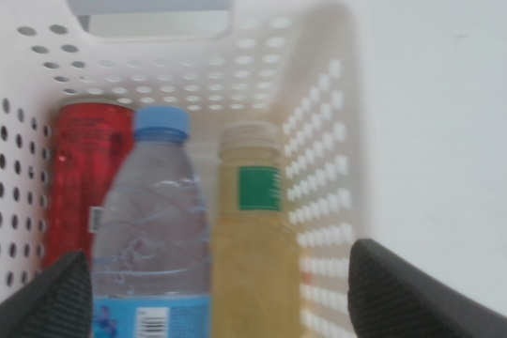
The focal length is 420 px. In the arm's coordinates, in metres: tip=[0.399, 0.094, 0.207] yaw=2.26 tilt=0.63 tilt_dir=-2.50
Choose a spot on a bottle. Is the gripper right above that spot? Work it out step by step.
Bottle: pixel (151, 257)
Spot straight below the gripper: (213, 282)
Gap right in the picture: about -0.030 m
Gap up in the picture: about 0.012 m
Picture right, in the arm's axes = (cos(yaw), sin(yaw)) = (cos(2.26), sin(2.26)) = (-0.636, 0.772)
Picture up, in the arm's axes = (-sin(yaw), cos(yaw)) = (-0.772, -0.636)
Move = gap right * picture right + gap up * picture up = -0.030 * (-0.636, 0.772) + 0.012 * (-0.772, -0.636) = (0.010, -0.031) m
New position = tip + move = (0.399, 0.094) + (0.010, -0.031) = (0.409, 0.063) m
Distance to move = sqrt(0.010^2 + (-0.031)^2) = 0.033 m
Lined up (within 0.02 m)? 0.033 >= 0.02, so no
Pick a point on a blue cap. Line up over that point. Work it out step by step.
Blue cap: pixel (154, 116)
Spot straight below the gripper: (213, 282)
Gap right in the picture: about -0.031 m
Gap up in the picture: about 0.090 m
Picture right, in the arm's axes = (cos(yaw), sin(yaw)) = (cos(2.26), sin(2.26)) = (-0.636, 0.772)
Picture up, in the arm's axes = (-sin(yaw), cos(yaw)) = (-0.772, -0.636)
Move = gap right * picture right + gap up * picture up = -0.031 * (-0.636, 0.772) + 0.090 * (-0.772, -0.636) = (-0.050, -0.081) m
New position = tip + move = (0.399, 0.094) + (-0.050, -0.081) = (0.349, 0.013) m
Distance to move = sqrt((-0.050)^2 + (-0.081)^2) = 0.095 m
Lined up before the move (within 0.02 m)? 0.095 >= 0.02, so no
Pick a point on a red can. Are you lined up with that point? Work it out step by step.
Red can: pixel (93, 141)
Spot straight below the gripper: (213, 282)
Gap right in the picture: about -0.072 m
Gap up in the picture: about 0.088 m
Picture right, in the arm's axes = (cos(yaw), sin(yaw)) = (cos(2.26), sin(2.26)) = (-0.636, 0.772)
Picture up, in the arm's axes = (-sin(yaw), cos(yaw)) = (-0.772, -0.636)
Move = gap right * picture right + gap up * picture up = -0.072 * (-0.636, 0.772) + 0.088 * (-0.772, -0.636) = (-0.022, -0.112) m
New position = tip + move = (0.399, 0.094) + (-0.022, -0.112) = (0.377, -0.018) m
Distance to move = sqrt((-0.022)^2 + (-0.112)^2) = 0.114 m
Lined up (within 0.02 m)? 0.114 >= 0.02, so no
